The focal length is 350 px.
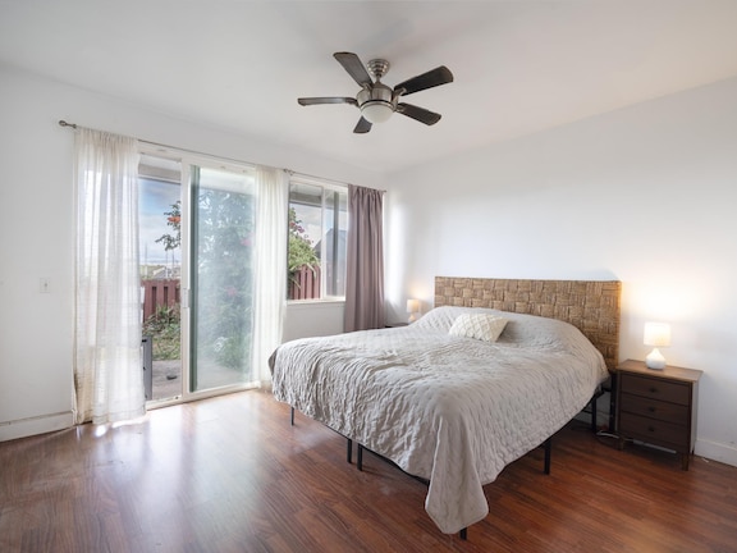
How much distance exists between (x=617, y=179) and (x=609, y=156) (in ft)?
0.73

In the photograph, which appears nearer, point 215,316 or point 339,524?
point 339,524

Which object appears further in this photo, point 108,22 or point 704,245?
point 704,245

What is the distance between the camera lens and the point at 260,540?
5.53ft

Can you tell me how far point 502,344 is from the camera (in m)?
3.03

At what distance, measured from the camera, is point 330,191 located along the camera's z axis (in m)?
4.70

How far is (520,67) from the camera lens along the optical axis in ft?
7.90

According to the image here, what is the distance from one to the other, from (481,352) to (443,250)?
198 cm

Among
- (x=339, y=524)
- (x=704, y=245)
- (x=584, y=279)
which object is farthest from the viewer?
(x=584, y=279)

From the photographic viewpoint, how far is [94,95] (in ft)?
9.41

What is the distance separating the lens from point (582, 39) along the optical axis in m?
2.11

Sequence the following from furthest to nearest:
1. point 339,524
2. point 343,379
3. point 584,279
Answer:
1. point 584,279
2. point 343,379
3. point 339,524

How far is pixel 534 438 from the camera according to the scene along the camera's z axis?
2053mm

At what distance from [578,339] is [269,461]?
8.51 feet

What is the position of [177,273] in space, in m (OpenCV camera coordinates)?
(-2.40, -0.04, 4.39)

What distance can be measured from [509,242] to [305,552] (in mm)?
3279

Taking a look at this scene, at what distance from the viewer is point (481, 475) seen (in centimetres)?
168

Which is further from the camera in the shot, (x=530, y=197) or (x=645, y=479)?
(x=530, y=197)

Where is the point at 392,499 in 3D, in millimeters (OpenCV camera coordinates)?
(135, 1278, 2011)

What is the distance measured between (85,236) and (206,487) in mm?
2182

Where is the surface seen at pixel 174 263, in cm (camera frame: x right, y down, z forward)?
(-243, -17, 439)

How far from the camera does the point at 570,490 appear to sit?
7.01 ft

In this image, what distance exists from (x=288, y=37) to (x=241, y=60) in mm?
456
